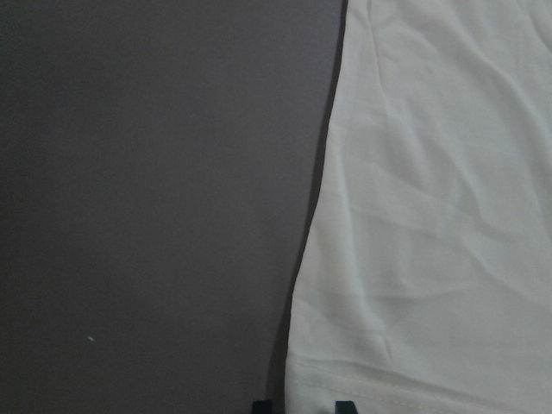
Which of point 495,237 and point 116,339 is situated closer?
point 116,339

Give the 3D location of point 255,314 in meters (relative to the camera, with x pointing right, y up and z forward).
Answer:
(-0.009, -0.044, 0.167)

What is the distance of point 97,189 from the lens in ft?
0.53

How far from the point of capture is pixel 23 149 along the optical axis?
0.16 m

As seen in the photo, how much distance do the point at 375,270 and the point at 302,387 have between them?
0.192ft

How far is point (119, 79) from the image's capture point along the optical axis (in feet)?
0.56

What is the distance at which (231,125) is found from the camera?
0.18 meters

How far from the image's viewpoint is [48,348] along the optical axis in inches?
5.94

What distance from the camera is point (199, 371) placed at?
0.523 feet

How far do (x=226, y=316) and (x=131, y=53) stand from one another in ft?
0.39

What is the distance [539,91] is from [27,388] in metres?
0.27

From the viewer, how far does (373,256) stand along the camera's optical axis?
0.18 metres

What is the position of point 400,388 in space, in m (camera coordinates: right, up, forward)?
(0.053, -0.077, 0.172)

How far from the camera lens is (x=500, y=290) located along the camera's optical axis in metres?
0.19

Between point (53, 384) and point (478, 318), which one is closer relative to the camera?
point (53, 384)

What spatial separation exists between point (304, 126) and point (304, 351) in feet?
0.32

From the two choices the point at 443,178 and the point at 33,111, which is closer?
the point at 33,111

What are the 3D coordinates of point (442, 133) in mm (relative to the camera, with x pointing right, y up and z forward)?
(81, 37, 195)

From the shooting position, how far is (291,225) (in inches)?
6.89

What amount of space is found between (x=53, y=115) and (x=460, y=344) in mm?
201

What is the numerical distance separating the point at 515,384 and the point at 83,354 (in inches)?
7.36
